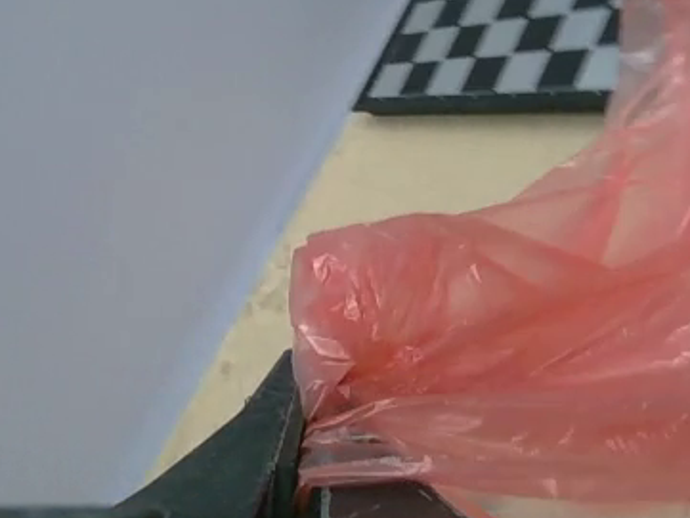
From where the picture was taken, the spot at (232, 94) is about 27in away.
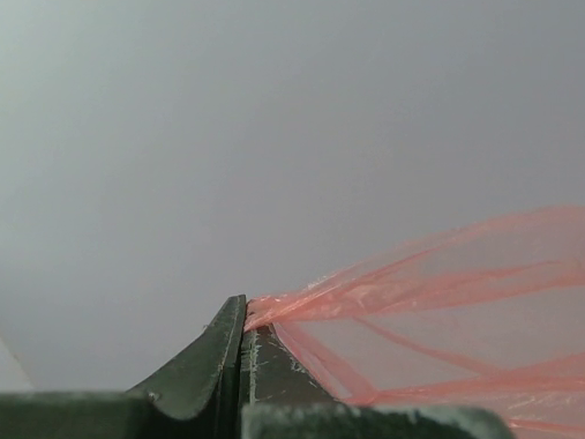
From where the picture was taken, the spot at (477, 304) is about 16in away.
